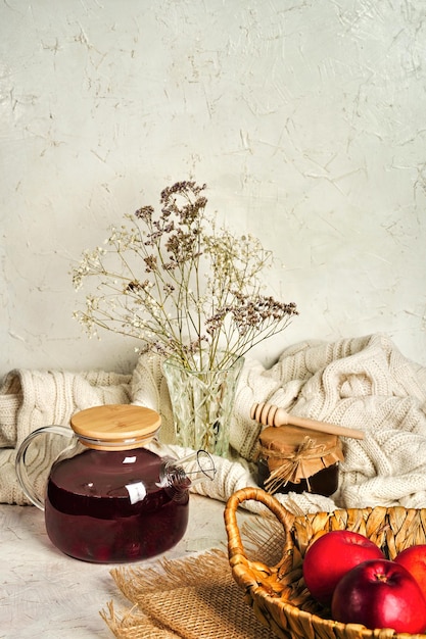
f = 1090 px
The physical width of the glass teapot at (x=112, y=486) comes out to 0.18 m.
Lengthwise, the jar lid with twine at (x=296, y=453) comes in at around 0.09 m.
The wooden honey dipper at (x=303, y=423) and the glass teapot at (x=112, y=486) sit about 0.27 m from each other.
The photo places the wooden teapot lid at (x=115, y=426) at a depth of 1.14 m.
Measured along its longest side, the wooden teapot lid at (x=115, y=426) is about 0.09 m.
The true width of the glass vase at (x=202, y=404) is 0.10 m.
